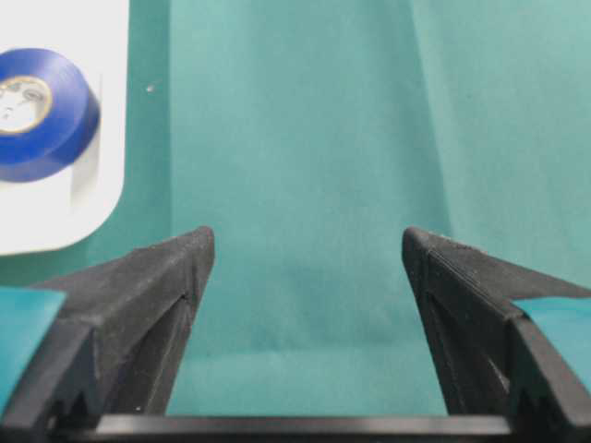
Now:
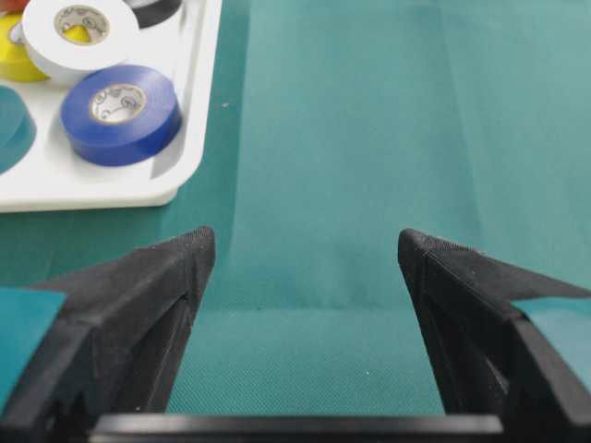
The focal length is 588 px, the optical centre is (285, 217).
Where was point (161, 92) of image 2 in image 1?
[68, 85]
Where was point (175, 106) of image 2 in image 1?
[89, 100]
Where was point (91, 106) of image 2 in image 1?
out of view
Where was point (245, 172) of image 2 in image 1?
[179, 179]
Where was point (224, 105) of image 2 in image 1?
[148, 89]
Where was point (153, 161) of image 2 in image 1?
[71, 172]
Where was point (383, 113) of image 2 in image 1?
[335, 90]
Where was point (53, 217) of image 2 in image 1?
out of view
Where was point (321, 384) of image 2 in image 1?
hidden
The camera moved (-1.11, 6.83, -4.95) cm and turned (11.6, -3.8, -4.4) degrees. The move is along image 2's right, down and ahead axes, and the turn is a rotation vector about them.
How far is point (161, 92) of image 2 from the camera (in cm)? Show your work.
In image 1: (68, 85)
Lens distortion: small
Corrected for the turn = (68, 85) rotated by (-11.6, 3.8, 4.4) degrees = (122, 194)
Disparity in y = 194 - 92 = 102 px
Pixels from centre = 194 - 217 = -23 px
Depth = (focal length * move down - pixels from centre * move ahead) / disparity = (588 * 6.83 - (-23) * (-4.95)) / 102 = (4016.04 - 113.85) / 102 = 3902.19 / 102 = 38.3 cm
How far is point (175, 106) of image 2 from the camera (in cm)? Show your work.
In image 1: (89, 100)
Lens distortion: small
Corrected for the turn = (89, 100) rotated by (-11.6, 3.8, 4.4) degrees = (140, 209)
Disparity in y = 209 - 106 = 103 px
Pixels from centre = 209 - 217 = -8 px
Depth = (focal length * move down - pixels from centre * move ahead) / disparity = (588 * 6.83 - (-8) * (-4.95)) / 103 = (4016.04 - 39.6) / 103 = 3976.44 / 103 = 38.6 cm
